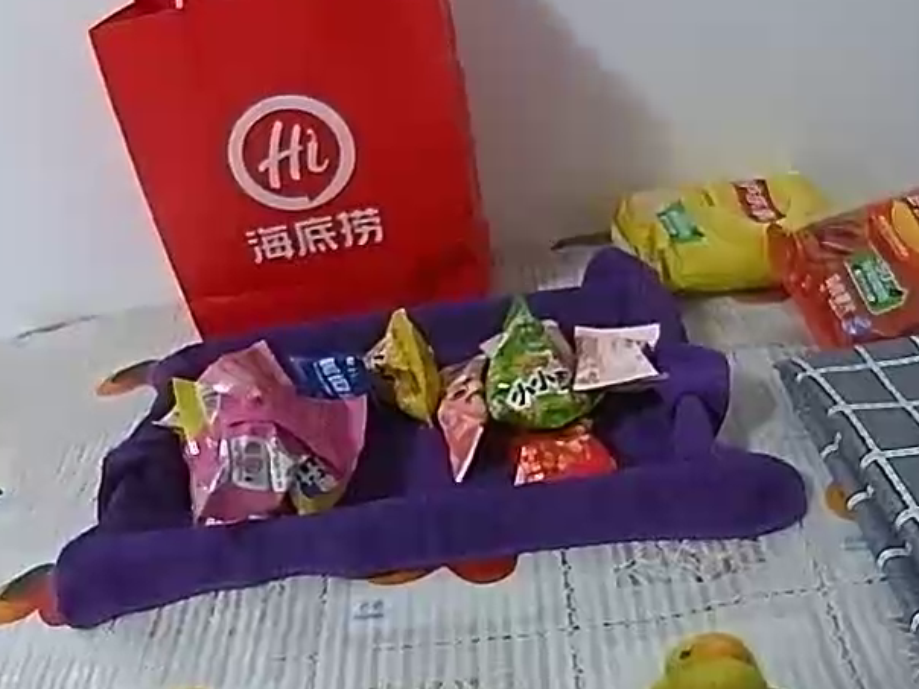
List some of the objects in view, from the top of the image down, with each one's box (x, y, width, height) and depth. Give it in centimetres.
1. yellow chip bag: [610, 172, 216, 122], 64.3 cm
2. purple towel: [53, 249, 752, 378], 46.0 cm
3. green snack bag: [484, 298, 108, 132], 51.9 cm
4. yellow chip bag: [365, 307, 78, 114], 54.9 cm
5. pink snack bag: [184, 341, 183, 182], 45.8 cm
6. red snack packet: [514, 423, 104, 62], 49.8 cm

